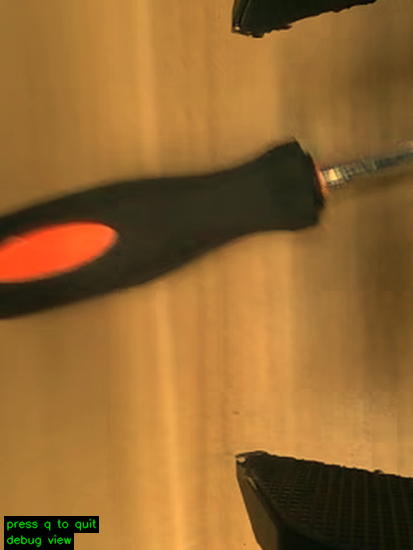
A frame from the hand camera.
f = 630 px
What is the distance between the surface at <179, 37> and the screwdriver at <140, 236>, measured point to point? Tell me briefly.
Somewhere around 51 millimetres.
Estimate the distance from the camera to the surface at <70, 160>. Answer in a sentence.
It's roughly 160 millimetres from the lens.
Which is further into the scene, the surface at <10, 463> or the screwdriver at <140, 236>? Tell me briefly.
The surface at <10, 463>, I'd say.
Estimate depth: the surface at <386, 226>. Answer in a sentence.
It's about 141 millimetres away.
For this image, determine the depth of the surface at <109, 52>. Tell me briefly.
Approximately 156 millimetres.
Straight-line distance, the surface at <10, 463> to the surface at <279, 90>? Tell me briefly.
122 millimetres
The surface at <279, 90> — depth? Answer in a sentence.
It's about 145 millimetres away.
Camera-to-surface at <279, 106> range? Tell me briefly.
Somewhere near 145 millimetres.
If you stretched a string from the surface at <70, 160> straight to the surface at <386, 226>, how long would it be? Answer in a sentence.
My estimate is 80 millimetres.
